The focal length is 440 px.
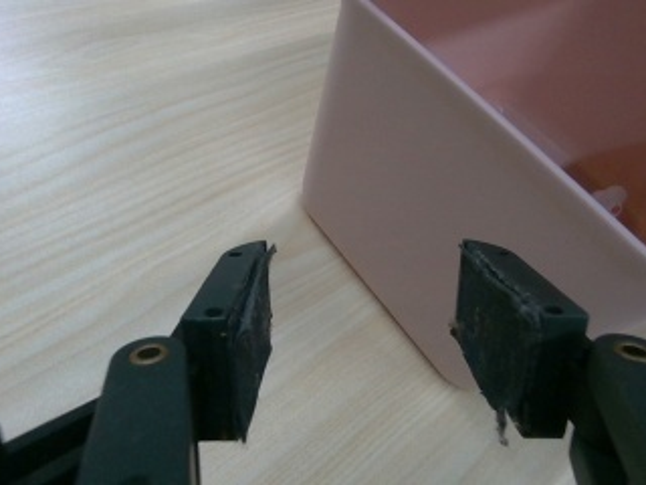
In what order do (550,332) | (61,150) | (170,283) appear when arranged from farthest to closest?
(61,150), (170,283), (550,332)

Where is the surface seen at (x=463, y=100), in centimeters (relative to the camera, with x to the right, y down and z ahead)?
(4.3, -4.3, 13.2)

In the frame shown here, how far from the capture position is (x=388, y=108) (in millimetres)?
160

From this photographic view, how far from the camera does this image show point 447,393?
0.693 ft

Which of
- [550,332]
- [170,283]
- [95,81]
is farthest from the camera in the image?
[95,81]

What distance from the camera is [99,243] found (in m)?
0.218

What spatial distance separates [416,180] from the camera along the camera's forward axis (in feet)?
0.543

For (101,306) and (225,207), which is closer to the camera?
(101,306)

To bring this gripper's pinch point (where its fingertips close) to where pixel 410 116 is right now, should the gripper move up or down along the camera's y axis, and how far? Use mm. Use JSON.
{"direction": "up", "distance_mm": 52}

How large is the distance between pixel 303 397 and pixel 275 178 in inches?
4.98

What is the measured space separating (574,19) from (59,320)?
340 millimetres

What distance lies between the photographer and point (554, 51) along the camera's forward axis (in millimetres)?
292

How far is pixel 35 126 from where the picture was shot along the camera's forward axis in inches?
9.75

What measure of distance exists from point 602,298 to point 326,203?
132 mm

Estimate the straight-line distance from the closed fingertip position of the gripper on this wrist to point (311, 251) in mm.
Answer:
127

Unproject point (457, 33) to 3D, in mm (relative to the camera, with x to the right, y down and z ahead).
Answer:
(81, -126, 261)

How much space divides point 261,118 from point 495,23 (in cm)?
16.0

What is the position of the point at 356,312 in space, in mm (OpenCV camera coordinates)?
(17, 36, 225)

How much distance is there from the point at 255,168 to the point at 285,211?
3.5 centimetres

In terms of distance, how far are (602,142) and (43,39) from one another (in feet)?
1.241

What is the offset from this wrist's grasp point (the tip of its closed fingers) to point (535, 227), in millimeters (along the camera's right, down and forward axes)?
(53, -12, 19)

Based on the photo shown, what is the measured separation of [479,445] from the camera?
0.658 feet

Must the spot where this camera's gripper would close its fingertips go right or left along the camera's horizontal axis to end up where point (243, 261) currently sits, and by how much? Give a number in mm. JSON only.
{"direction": "left", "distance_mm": 28}

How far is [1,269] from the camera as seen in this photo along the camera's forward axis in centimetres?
20.1

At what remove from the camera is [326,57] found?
1.098 ft

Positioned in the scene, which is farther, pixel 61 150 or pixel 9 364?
pixel 61 150

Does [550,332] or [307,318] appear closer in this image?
[550,332]
